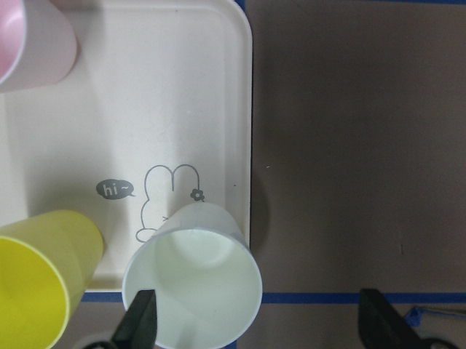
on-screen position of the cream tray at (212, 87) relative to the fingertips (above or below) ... Above.
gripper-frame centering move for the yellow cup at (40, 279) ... 15.0 centimetres to the left / 2.4 centimetres down.
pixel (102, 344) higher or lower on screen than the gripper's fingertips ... Lower.
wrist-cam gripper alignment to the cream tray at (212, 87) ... 3.0 centimetres to the left / 11.2 centimetres up.
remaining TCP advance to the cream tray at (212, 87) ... 9.9 centimetres.
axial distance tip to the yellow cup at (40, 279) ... 7.4 centimetres.
